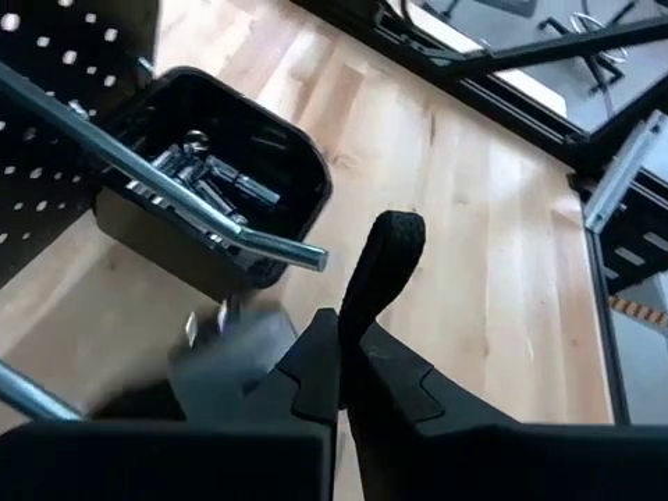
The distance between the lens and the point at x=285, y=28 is 20.0 inches.
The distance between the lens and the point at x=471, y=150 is 21.5 inches.
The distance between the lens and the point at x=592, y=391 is 16.6 inches.
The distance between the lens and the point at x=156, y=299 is 11.1 inches.
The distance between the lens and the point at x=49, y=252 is 10.5 inches.
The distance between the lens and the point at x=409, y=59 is 22.5 inches.
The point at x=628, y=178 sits 22.2 inches from the camera.
